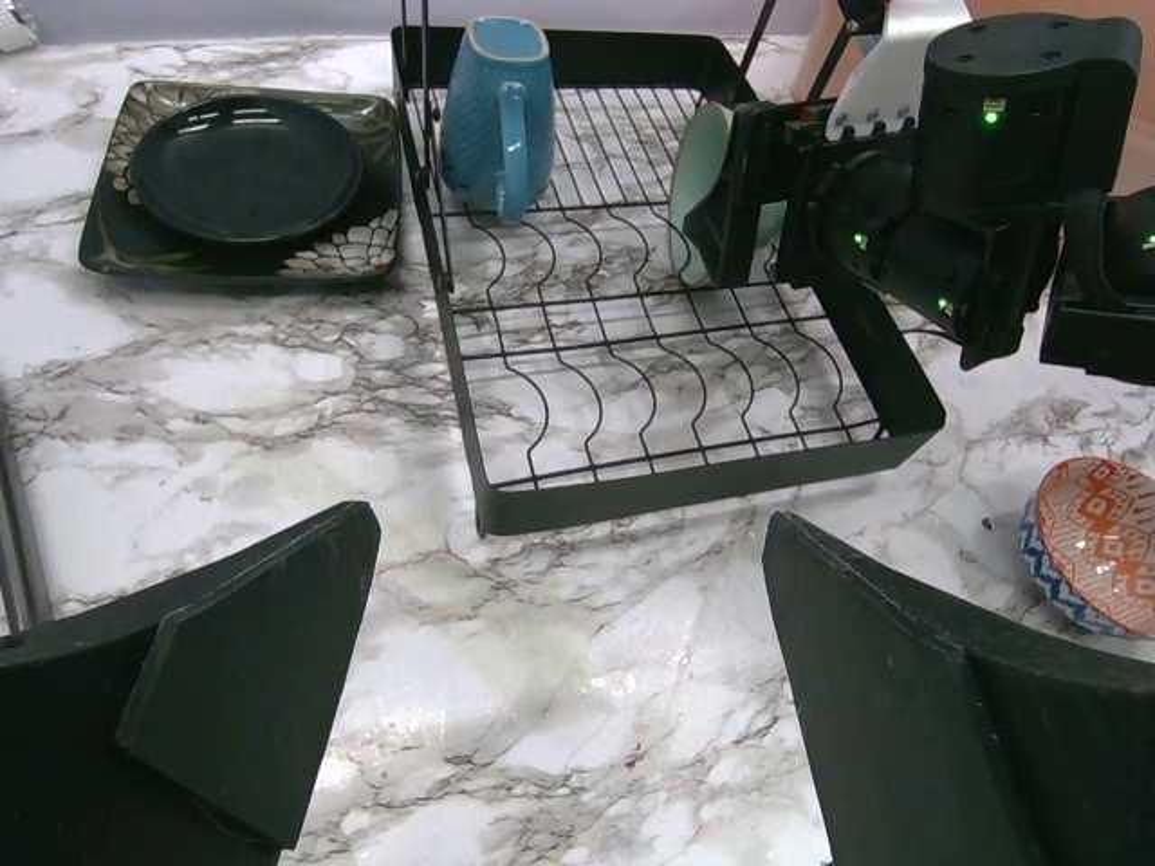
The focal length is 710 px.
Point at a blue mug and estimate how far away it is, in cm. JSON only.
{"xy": [498, 100], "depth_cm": 43.8}
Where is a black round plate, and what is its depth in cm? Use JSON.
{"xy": [235, 170], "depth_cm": 49.2}
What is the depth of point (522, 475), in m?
0.43
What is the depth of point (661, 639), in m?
0.40
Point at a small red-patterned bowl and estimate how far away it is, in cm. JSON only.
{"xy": [1089, 522], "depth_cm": 46.0}
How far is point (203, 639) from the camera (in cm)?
9.1
